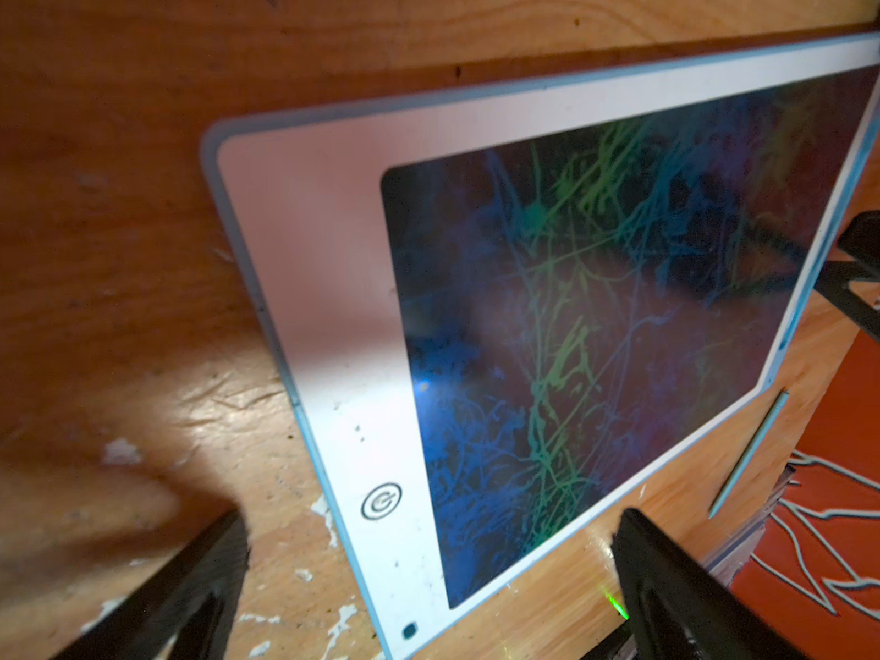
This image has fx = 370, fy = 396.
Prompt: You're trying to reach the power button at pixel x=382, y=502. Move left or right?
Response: Left.

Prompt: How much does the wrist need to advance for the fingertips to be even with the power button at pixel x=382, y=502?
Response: 16 millimeters.

